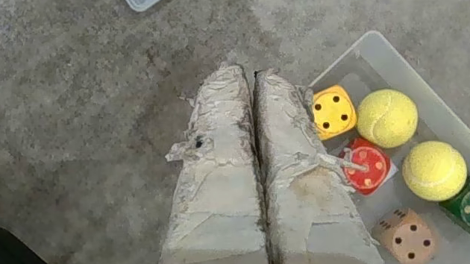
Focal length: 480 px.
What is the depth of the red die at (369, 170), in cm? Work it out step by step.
Real size ≈ 5.2 cm
Edges: (347, 148), (382, 183)
Size in pixels = √((382 - 347)² + (183 - 148)²) = 49 px
Depth = focal length × real size / size in pixels = 480 × 5.2 / 49 = 50.9 cm
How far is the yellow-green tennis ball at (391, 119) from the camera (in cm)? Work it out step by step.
Real size ≈ 6.3 cm
Edges: (360, 104), (414, 131)
Size in pixels = √((414 - 360)² + (131 - 104)²) = 60 px
Depth = focal length × real size / size in pixels = 480 × 6.3 / 60 = 50.4 cm
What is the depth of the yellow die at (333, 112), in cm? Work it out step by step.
Real size ≈ 5.0 cm
Edges: (324, 90), (341, 133)
Size in pixels = √((341 - 324)² + (133 - 90)²) = 46 px
Depth = focal length × real size / size in pixels = 480 × 5.0 / 46 = 52.2 cm
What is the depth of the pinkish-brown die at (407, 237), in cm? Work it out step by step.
Real size ≈ 4.9 cm
Edges: (392, 253), (424, 221)
Size in pixels = √((424 - 392)² + (253 - 221)²) = 45 px
Depth = focal length × real size / size in pixels = 480 × 4.9 / 45 = 52.3 cm
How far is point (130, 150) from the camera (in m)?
0.58
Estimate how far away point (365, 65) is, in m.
0.56
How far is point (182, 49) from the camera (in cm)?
58.2
